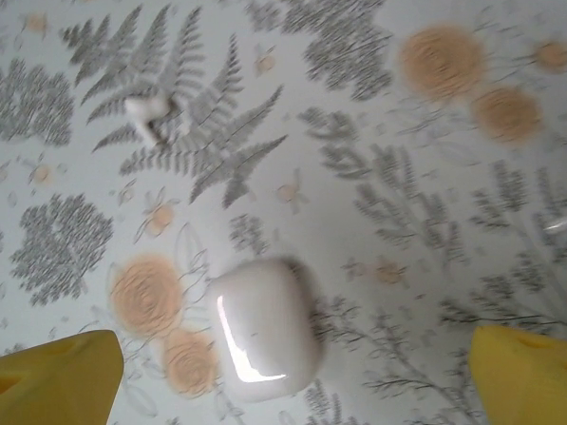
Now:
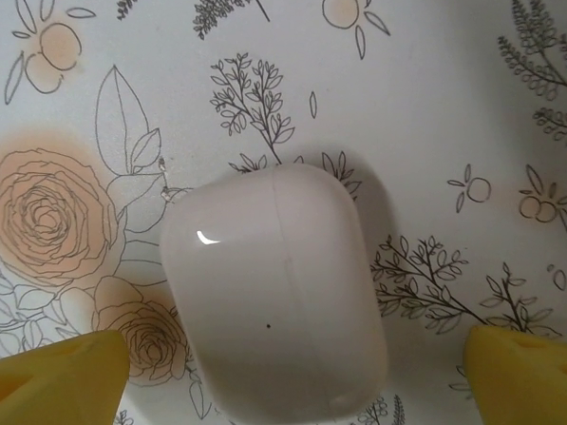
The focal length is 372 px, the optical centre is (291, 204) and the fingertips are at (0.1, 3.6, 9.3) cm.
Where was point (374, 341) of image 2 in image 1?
[307, 343]
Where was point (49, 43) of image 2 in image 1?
[159, 214]
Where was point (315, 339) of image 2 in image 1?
[276, 341]
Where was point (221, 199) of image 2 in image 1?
[232, 277]
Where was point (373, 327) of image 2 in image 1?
[306, 336]
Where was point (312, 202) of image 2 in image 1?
[272, 275]
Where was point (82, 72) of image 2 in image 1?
[172, 226]
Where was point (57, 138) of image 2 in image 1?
[157, 257]
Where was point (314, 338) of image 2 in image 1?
[275, 340]
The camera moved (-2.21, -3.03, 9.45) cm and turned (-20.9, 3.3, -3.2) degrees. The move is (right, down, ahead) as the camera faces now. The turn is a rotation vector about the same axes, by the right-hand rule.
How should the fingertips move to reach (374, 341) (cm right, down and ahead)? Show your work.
Match in image 1: (307, 343)
Lens distortion: small
Corrected for the turn = (307, 343) rotated by (20.9, -3.3, 3.2) degrees = (281, 201)
Shift in y = 201 - 341 = -140 px
Pixels from centre = 201 - 204 = -3 px
Depth = (focal length × move down - pixels from centre × move ahead) / shift = (372 × (-3.03) - (-3) × 9.45) / (-140) = (-1127.16 - (-28.35)) / (-140) = -1098.81 / (-140) = 7.8 cm
Right of the camera = (x - centre x) × depth / focal length = (374 - 291) × 7.8 / 372 = 1.7 cm
Down from the camera = (y - centre y) × depth / focal length = (341 - 204) × 7.8 / 372 = 2.9 cm
From the fingertips = (right, down, depth) - fingertips = (1.7, 2.9, 7.8) - (0.1, 3.6, 9.3) = (1.6, -0.7, -1.5) cm
Would the fingertips close on that exact spot? maybe
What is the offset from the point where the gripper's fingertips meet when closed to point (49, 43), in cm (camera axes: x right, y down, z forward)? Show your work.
Match in image 1: (159, 214)
Lens distortion: small
Corrected for the turn = (159, 214) rotated by (20.9, -3.3, 3.2) degrees = (128, 63)
Shift in x = 128 - 49 = 79 px
Pixels from centre = 128 - 291 = -163 px
Depth = (focal length × move right - pixels from centre × move ahead) / shift = (372 × (-2.21) - (-163) × 9.45) / 79 = (-822.12 - (-1540.35)) / 79 = 718.23 / 79 = 9.1 cm
Right of the camera = (x - centre x) × depth / focal length = (49 - 291) × 9.1 / 372 = -5.9 cm
Down from the camera = (y - centre y) × depth / focal length = (43 - 204) × 9.1 / 372 = -3.9 cm
From the fingertips = (right, down, depth) - fingertips = (-5.9, -3.9, 9.1) - (0.1, 3.6, 9.3) = (-6.0, -7.5, -0.2) cm
Would the fingertips close on that exact spot? no
